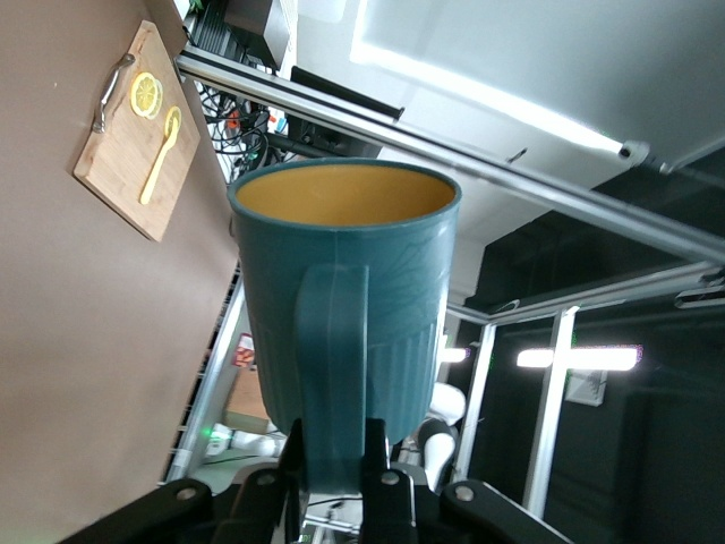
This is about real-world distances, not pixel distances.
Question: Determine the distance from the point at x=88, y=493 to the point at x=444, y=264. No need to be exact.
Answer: 1132 mm.

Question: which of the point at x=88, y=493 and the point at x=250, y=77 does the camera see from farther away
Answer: The point at x=88, y=493.

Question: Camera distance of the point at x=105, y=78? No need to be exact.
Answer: 549 mm.

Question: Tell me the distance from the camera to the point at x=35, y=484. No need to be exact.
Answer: 697 mm.

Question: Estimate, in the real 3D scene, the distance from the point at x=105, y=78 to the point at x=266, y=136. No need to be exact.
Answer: 839 mm.

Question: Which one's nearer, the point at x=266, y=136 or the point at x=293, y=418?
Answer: The point at x=293, y=418.

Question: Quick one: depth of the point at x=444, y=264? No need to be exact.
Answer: 134 mm.

